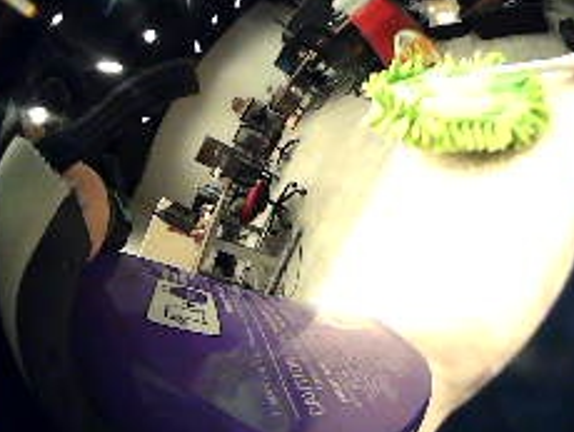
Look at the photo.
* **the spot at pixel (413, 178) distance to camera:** 16.9 centimeters.
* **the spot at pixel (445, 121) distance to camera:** 10.7 centimeters.
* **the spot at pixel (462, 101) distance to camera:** 9.3 centimeters.
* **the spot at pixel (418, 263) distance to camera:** 13.1 centimeters.
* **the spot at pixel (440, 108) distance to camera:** 10.7 centimeters.
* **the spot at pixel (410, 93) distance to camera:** 12.5 centimeters.
